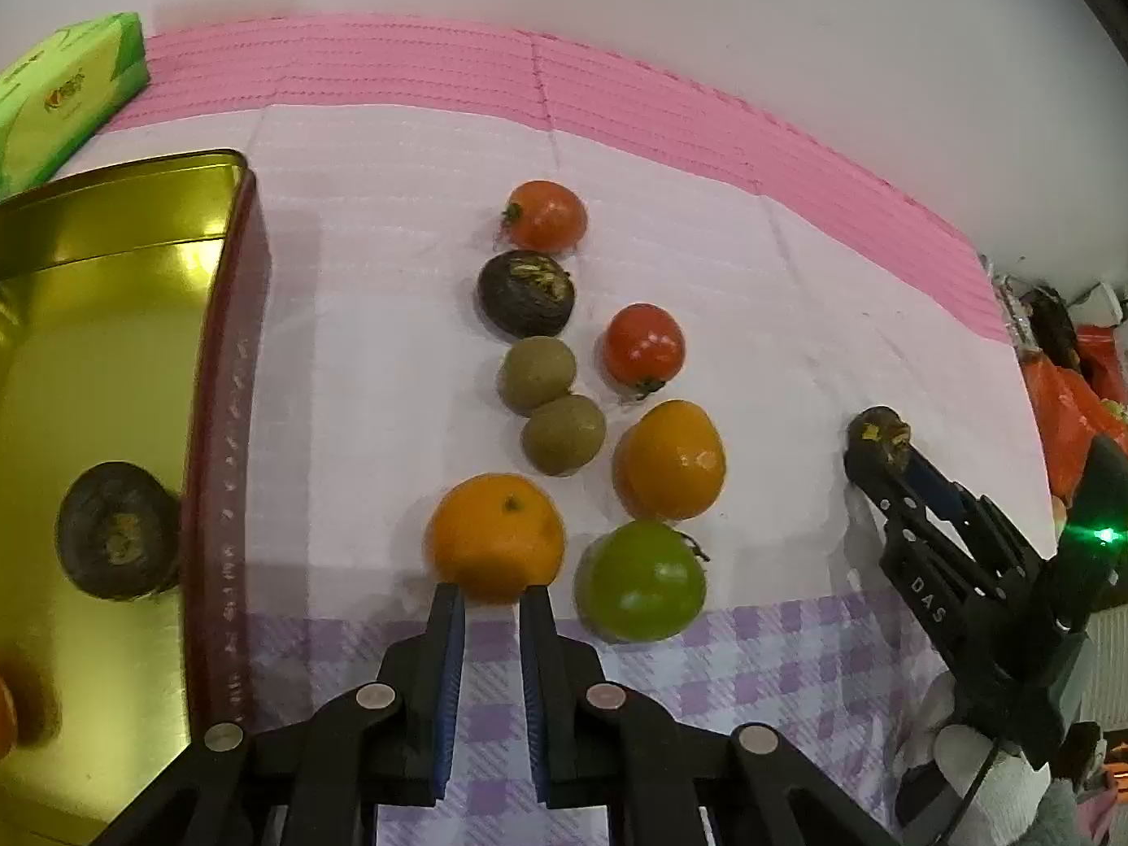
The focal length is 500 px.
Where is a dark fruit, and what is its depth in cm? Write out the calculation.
Pixel: (528, 294)
Opposite edges: (478, 293), (574, 293)
Size in pixels = 574 − 478 = 96 px
Actual size ≈ 3.5 cm
Depth = focal length × actual size ÷ size in pixels = 500 × 3.5 ÷ 96 = 18.2 cm
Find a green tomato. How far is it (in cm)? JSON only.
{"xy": [641, 585], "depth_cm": 13.4}
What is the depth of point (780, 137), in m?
0.302
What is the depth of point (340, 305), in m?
0.171
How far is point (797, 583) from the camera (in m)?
0.181
